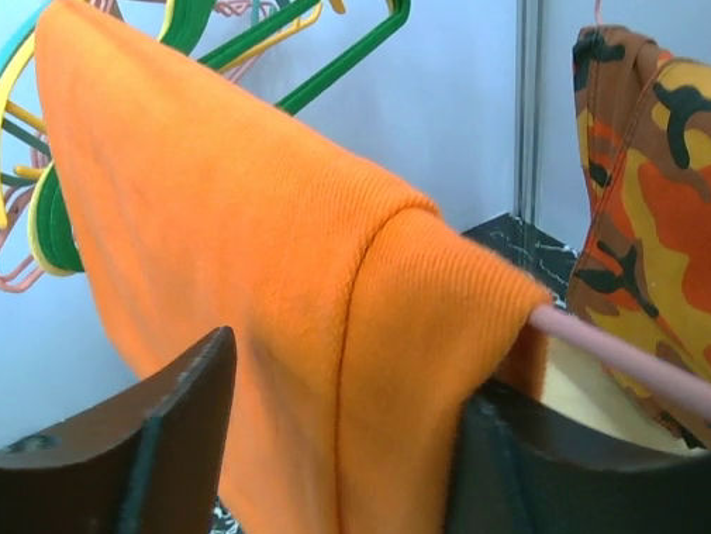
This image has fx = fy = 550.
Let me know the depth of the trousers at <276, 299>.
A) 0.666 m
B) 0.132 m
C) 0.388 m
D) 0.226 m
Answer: B
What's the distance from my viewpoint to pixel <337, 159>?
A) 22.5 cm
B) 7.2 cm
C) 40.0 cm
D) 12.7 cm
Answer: D
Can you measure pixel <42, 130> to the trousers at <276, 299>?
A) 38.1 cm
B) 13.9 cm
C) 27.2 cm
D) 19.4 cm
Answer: C
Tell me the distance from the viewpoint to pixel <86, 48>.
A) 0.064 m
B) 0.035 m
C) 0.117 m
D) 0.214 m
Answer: D
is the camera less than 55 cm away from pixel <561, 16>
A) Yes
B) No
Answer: B
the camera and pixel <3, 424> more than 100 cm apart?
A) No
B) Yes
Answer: A
